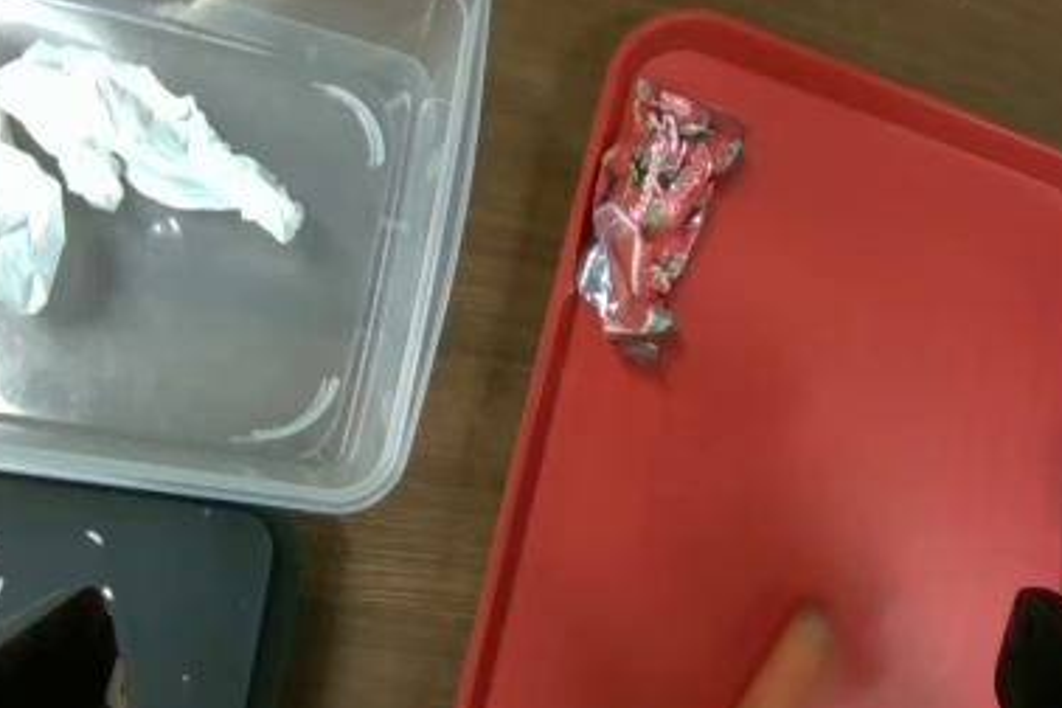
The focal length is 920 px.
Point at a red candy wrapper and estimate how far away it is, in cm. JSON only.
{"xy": [672, 153], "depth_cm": 40.2}
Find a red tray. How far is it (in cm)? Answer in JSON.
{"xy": [855, 456], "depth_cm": 42.2}
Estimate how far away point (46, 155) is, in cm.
32.8
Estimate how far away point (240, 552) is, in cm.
34.0
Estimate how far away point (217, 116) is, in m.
0.359
